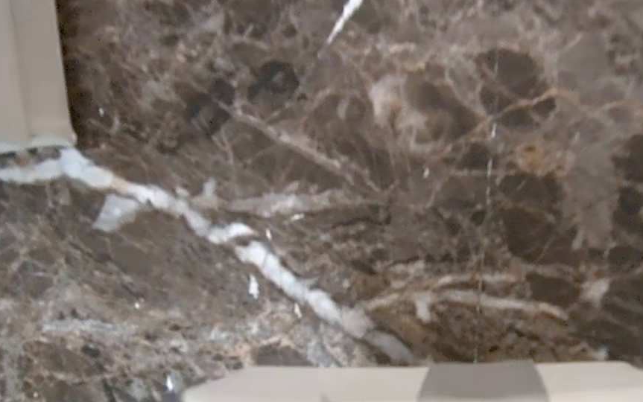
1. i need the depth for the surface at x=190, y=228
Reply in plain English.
Estimated at 13.8 cm.
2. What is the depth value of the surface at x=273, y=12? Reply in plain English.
I'd estimate 13.3 cm.
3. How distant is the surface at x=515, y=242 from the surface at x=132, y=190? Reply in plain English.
approx 9.8 cm
